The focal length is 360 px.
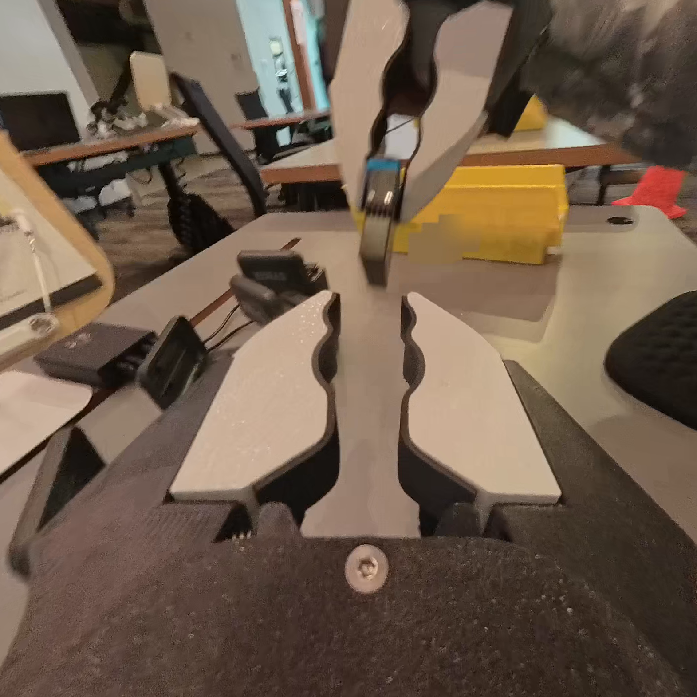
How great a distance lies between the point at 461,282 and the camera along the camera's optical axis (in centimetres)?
43.7

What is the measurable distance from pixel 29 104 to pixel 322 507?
89.94 inches

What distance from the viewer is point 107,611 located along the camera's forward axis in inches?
2.09

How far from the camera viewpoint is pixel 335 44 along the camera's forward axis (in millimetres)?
142

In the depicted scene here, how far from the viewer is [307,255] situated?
580 millimetres

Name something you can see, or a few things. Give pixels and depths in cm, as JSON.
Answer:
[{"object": "mottled grey sleeve", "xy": [666, 49], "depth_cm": 18.5}, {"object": "yellow bin", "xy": [500, 210], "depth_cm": 41.4}]

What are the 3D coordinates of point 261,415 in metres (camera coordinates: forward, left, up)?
(0.079, 0.018, -0.014)

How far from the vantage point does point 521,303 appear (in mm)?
380

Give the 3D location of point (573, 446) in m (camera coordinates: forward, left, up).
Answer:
(0.070, -0.046, -0.019)

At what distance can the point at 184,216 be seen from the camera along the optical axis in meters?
2.218

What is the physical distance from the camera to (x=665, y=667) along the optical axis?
0.138 ft

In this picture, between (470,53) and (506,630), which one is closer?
(506,630)

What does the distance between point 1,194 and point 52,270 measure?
0.206ft

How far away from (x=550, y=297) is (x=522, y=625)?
404 mm

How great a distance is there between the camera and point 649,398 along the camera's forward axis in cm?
24.9

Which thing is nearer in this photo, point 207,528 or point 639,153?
point 207,528

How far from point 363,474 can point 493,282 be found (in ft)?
0.967
